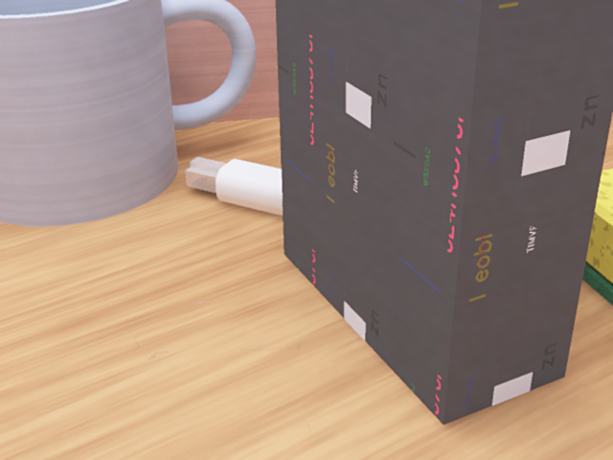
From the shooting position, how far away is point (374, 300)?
221 millimetres

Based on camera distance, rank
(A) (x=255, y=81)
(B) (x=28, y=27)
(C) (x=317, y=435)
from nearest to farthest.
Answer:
(C) (x=317, y=435)
(B) (x=28, y=27)
(A) (x=255, y=81)

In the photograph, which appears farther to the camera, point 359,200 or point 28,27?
point 28,27

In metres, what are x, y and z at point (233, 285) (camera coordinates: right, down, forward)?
(-0.023, 0.017, 0.260)

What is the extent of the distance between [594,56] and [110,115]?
0.17 m

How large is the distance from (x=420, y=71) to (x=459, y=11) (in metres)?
0.02

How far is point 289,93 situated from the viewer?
23.9 cm

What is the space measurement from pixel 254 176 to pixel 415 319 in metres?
0.11

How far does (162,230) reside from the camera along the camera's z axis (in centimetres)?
29.1

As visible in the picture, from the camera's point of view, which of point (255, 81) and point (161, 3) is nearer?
point (161, 3)

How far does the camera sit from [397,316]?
0.693ft

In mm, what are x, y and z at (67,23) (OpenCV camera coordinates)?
(-77, -66, 263)

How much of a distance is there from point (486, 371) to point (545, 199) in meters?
0.05

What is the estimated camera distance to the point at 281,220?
29.6cm

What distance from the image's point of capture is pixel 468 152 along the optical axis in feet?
0.55

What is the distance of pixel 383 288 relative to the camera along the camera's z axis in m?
0.21

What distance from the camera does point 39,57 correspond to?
265mm
